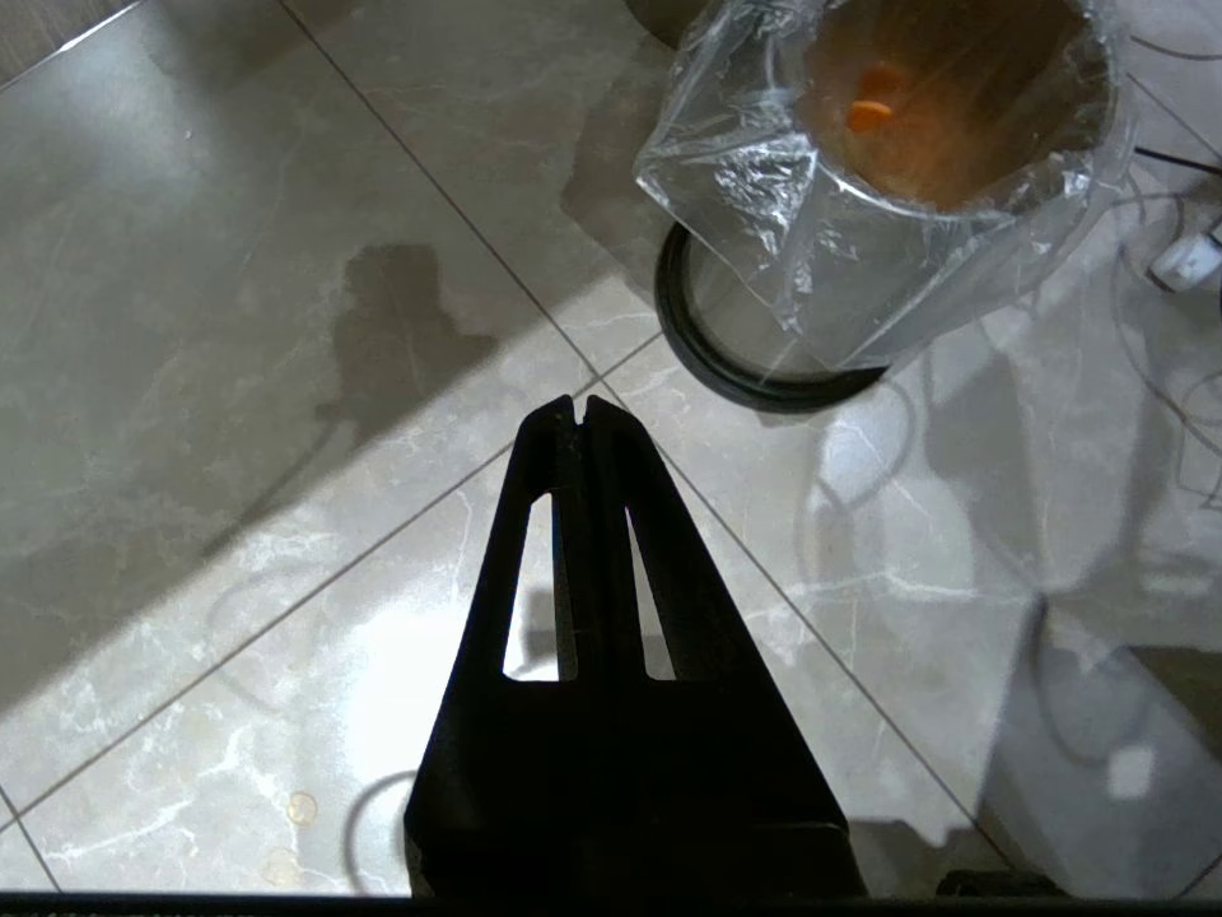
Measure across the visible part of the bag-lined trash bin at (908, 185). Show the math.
Real size ≈ 26.0 cm
Edges: (640, 185), (1115, 185)
Size in pixels = 1115 - 640 = 475 px
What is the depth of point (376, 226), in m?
0.828
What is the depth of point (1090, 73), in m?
0.487
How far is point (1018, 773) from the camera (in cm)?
68.8
